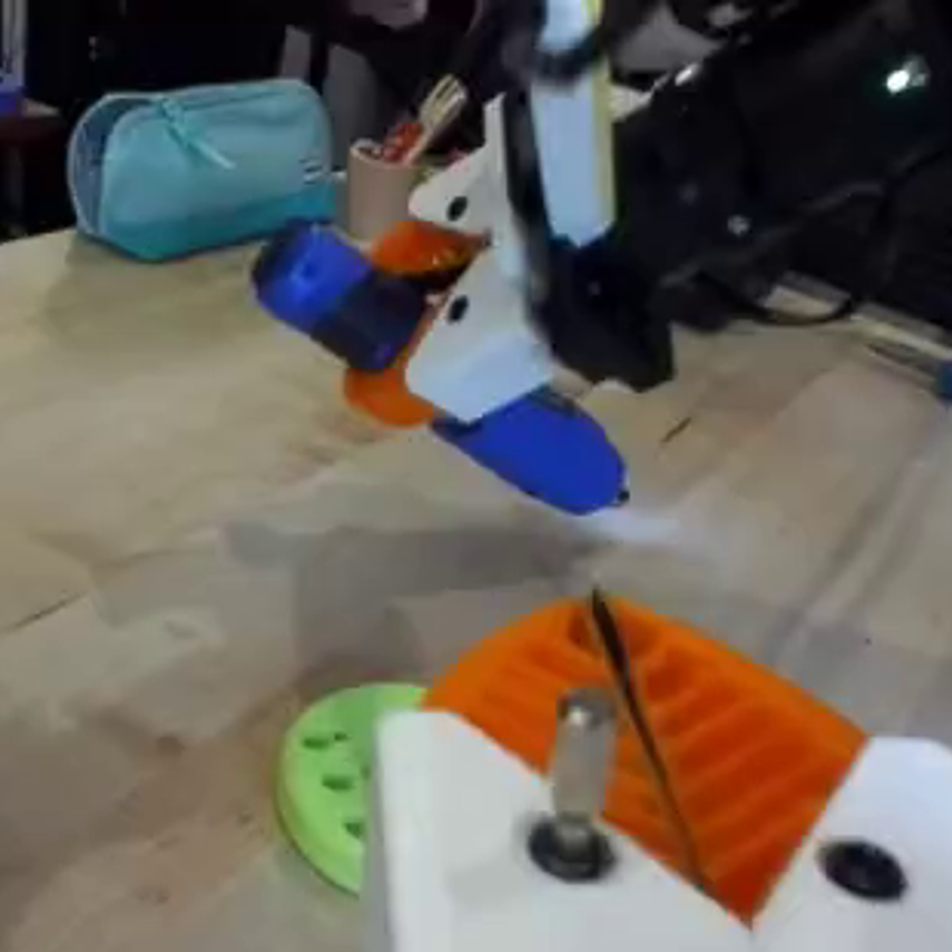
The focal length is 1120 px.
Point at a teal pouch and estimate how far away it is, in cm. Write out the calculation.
Position in the image: (204, 164)
Edges: (196, 88), (211, 250)
Size in the image = √((211 - 196)² + (250 - 88)²) = 163 px
Actual size ≈ 11.0 cm
Depth = focal length × actual size / size in the image = 1120 × 11.0 / 163 = 75.6 cm
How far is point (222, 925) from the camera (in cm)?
33.6
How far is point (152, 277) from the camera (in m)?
0.755
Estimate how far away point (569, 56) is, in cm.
29.0
